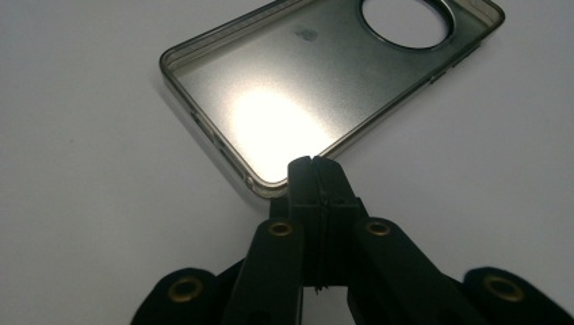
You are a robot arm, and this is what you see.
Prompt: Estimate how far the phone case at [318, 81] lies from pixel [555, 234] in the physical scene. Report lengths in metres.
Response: 0.117 m

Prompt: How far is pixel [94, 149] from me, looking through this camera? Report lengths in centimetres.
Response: 11.4 cm

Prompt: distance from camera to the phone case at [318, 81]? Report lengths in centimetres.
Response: 14.0 cm

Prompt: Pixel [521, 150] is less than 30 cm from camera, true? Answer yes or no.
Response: yes

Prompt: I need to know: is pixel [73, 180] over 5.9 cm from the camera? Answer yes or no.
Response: yes

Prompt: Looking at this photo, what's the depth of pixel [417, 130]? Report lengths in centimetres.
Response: 13.3 cm

